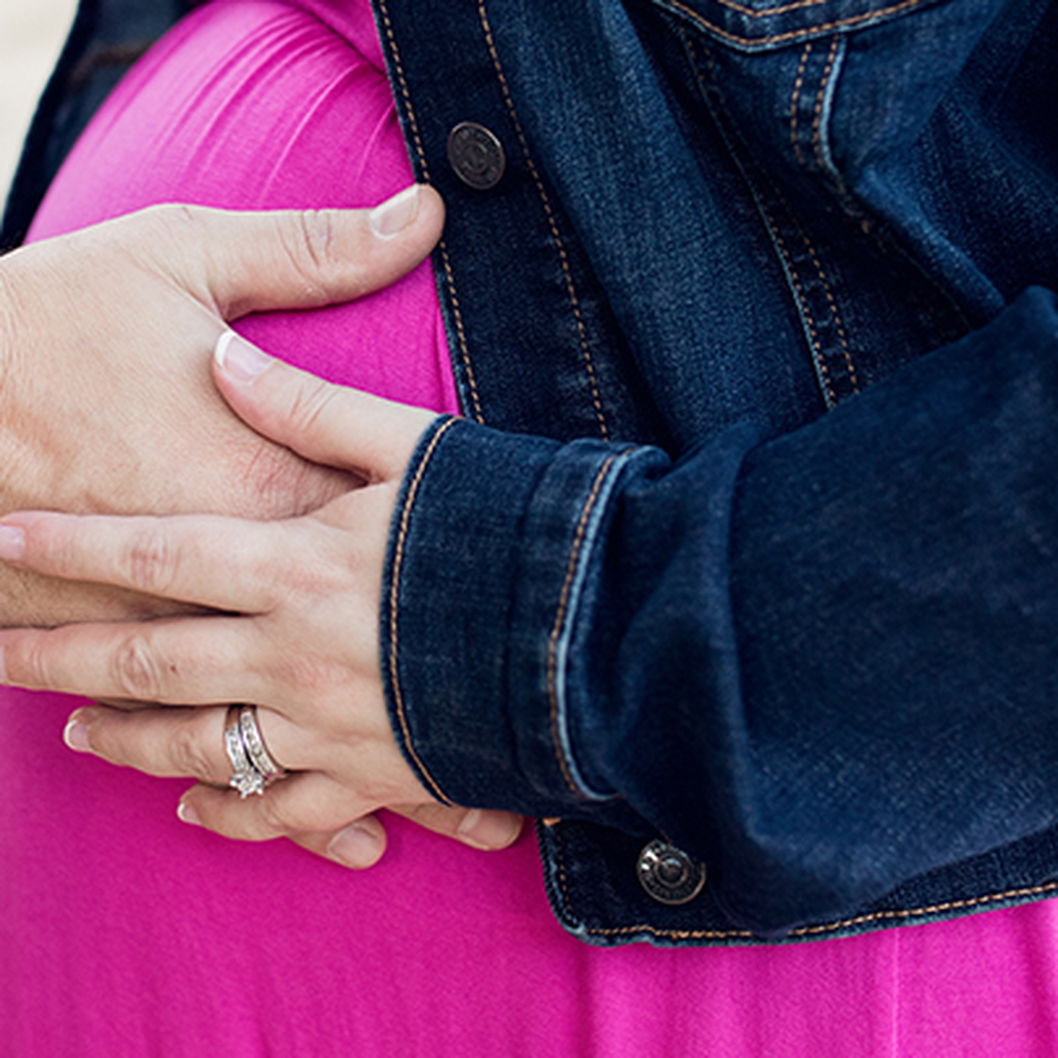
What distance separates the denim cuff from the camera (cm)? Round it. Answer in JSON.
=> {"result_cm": 57}
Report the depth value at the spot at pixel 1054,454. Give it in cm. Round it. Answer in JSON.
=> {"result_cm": 53}
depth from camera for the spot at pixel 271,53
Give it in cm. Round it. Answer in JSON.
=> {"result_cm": 72}
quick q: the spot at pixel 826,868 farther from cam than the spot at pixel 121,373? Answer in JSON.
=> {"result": false}
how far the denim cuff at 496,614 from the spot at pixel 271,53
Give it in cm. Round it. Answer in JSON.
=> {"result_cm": 24}
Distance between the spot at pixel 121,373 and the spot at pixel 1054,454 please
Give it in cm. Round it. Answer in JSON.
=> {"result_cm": 26}
